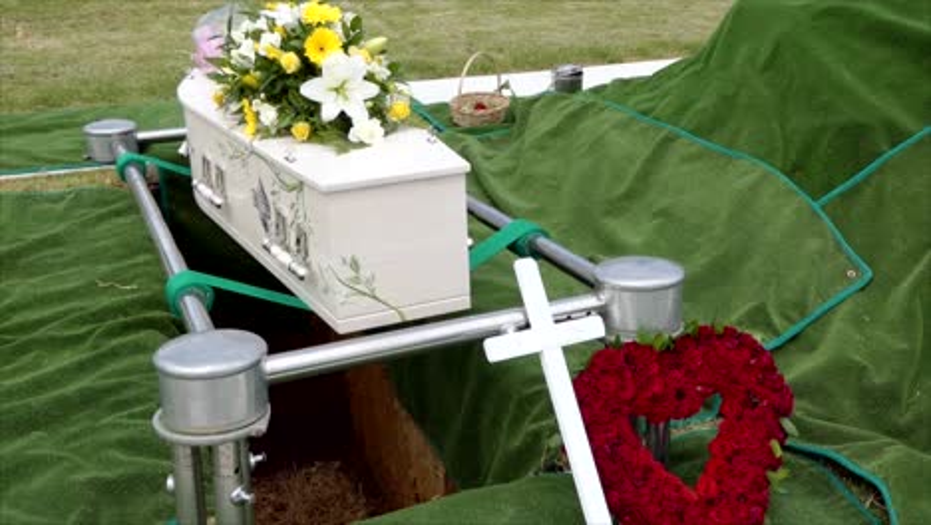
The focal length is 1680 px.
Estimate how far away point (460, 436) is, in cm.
480.3
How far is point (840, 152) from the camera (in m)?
5.287
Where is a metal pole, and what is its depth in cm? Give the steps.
Pixel: (412, 339)
Endpoints: (265, 370), (603, 303)
Span in pixels = √((603 − 265)² + (370 − 303)²) = 345 px
Real span ≈ 77.5 cm
Distance = focal length × real span ÷ span in pixels = 1680 × 77.5 ÷ 345 = 377.4 cm
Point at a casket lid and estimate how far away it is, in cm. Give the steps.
Pixel: (325, 160)
Endpoints: (178, 96), (462, 174)
Span in pixels = √((462 − 178)² + (174 − 96)²) = 295 px
Real span ≈ 76.1 cm
Distance = focal length × real span ÷ span in pixels = 1680 × 76.1 ÷ 295 = 433.4 cm
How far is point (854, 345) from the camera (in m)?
4.711
